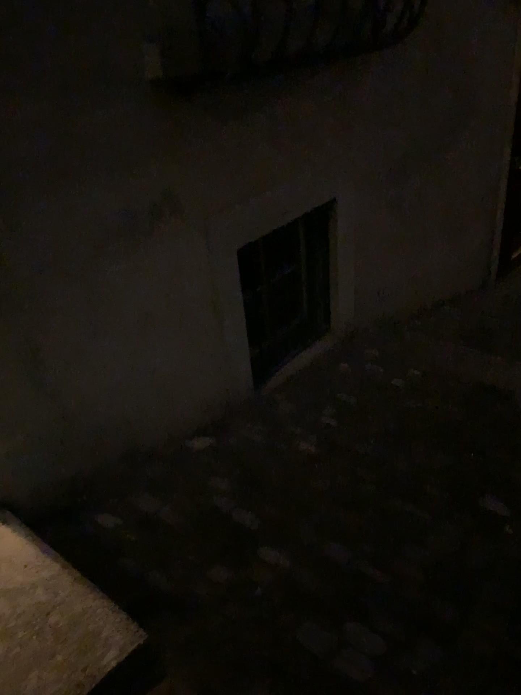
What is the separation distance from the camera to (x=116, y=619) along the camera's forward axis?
1.36 m

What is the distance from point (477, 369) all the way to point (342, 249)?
0.92 meters

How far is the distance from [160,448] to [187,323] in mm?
485

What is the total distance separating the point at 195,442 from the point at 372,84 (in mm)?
1881

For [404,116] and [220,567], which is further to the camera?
[404,116]

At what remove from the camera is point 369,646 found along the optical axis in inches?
56.3

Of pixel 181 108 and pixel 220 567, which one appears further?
pixel 181 108

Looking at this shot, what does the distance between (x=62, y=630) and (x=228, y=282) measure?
1.38 m

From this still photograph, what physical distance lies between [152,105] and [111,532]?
132cm

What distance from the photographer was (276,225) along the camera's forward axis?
8.25 ft

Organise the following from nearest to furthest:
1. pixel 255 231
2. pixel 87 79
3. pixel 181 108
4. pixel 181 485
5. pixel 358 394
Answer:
pixel 87 79 < pixel 181 108 < pixel 181 485 < pixel 255 231 < pixel 358 394

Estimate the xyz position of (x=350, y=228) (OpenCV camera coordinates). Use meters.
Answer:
(0.47, -0.58, 2.98)

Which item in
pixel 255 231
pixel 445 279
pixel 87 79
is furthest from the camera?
pixel 445 279

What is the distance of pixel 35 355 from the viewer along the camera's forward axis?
1658mm

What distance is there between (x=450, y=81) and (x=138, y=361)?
8.44 feet

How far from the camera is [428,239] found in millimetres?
3691

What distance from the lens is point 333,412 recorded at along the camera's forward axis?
8.32 ft

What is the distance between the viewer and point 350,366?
116 inches

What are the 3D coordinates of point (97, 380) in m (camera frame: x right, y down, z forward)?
(-0.53, 0.13, 1.88)

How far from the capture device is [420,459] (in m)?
2.21

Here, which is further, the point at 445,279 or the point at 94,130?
the point at 445,279

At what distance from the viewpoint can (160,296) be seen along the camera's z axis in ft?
6.63

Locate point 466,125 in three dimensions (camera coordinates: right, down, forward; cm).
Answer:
(132, -137, 365)
